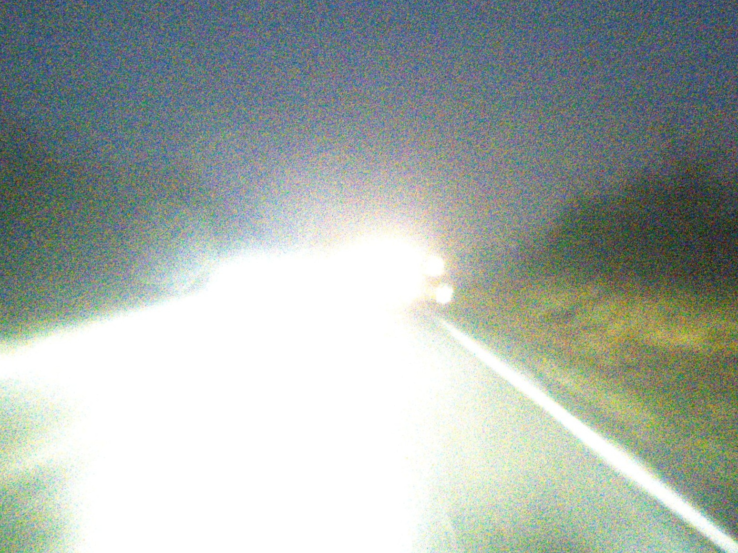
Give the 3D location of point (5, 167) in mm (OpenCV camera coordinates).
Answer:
(-12599, -3609, 27377)

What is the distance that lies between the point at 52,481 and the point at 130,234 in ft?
96.0

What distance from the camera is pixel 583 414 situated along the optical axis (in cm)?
846

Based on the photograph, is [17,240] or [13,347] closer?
[13,347]

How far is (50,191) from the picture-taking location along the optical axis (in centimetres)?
2893

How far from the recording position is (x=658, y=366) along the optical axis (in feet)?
44.8

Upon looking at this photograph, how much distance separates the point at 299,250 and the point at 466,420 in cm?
5185

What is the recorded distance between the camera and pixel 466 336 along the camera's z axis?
20303mm

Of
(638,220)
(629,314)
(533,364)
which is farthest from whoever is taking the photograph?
(638,220)

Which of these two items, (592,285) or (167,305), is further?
(167,305)

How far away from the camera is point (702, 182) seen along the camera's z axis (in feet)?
70.1

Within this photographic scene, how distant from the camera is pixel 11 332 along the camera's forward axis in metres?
18.5

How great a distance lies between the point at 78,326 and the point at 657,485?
1779cm

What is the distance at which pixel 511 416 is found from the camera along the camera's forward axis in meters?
8.48

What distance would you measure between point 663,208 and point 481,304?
718 inches

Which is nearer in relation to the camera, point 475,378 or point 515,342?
point 475,378

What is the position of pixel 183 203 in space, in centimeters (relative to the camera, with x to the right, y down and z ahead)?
(-995, -374, 4198)

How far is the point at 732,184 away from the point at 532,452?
46.2 feet

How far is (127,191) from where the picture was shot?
120 feet

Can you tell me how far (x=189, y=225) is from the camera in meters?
42.6

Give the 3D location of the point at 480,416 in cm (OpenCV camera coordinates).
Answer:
(126, 149, 857)

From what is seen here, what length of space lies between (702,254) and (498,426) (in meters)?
12.8

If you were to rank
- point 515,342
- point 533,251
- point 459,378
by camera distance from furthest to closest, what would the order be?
1. point 533,251
2. point 515,342
3. point 459,378
